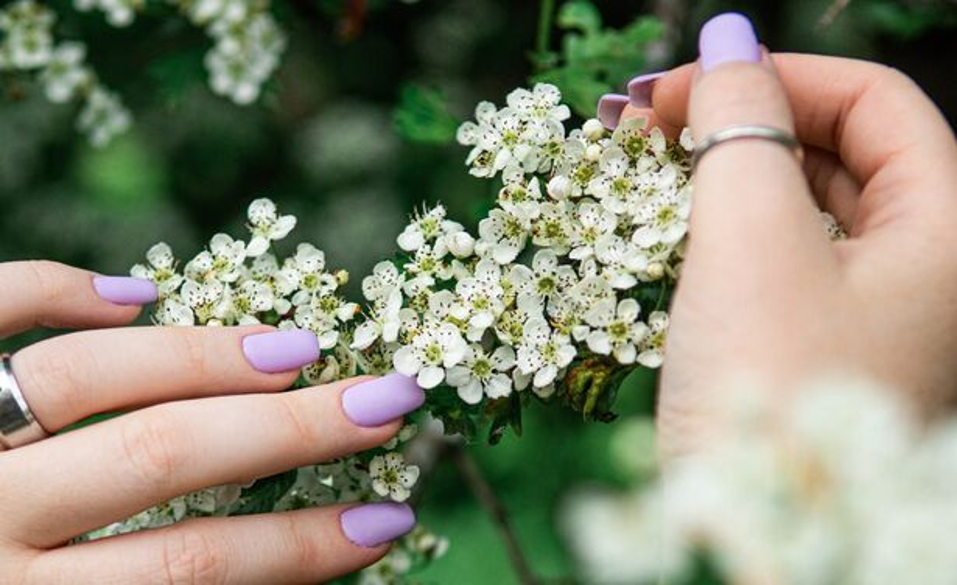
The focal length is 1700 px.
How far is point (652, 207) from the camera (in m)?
0.35
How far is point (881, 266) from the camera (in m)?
0.32
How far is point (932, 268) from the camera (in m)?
0.32
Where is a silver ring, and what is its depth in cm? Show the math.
Position in the image: (746, 134)
Opposite edges: (694, 147), (794, 137)
Span in pixels = sqrt((794 - 694)^2 + (147 - 137)^2) = 100 px
Real span: about 1.9 cm
Distance = focal length * real span / span in pixels = 1700 * 1.9 / 100 = 32.3 cm
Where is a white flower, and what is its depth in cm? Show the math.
Position in the image: (543, 353)
Opposite edges: (540, 318), (546, 394)
Span in pixels = sqrt((546 - 540)^2 + (394 - 318)^2) = 76 px
Real span: about 1.6 cm
Distance = focal length * real span / span in pixels = 1700 * 1.6 / 76 = 35.8 cm
